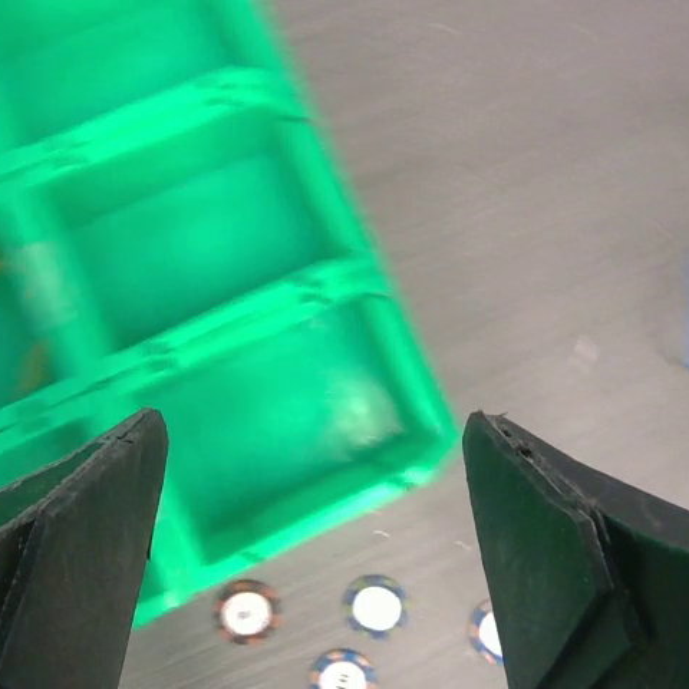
**Question:** For someone standing in front of the camera and facing it, is the bright green bin at (50,244) to their right or left?
**Answer:** right

**Question:** In a left-right flipped copy of this image, is the blue-rimmed chip at (477,638) to the right or left of the gripper?
**Answer:** left

**Question:** Which way should the camera pan to bring the bright green bin at (50,244) to the middle of the frame: right or left?
**Answer:** left

**Question:** In the camera view, which side of the blue-rimmed chip at (477,638), left or right, faces toward the gripper?
**Answer:** left

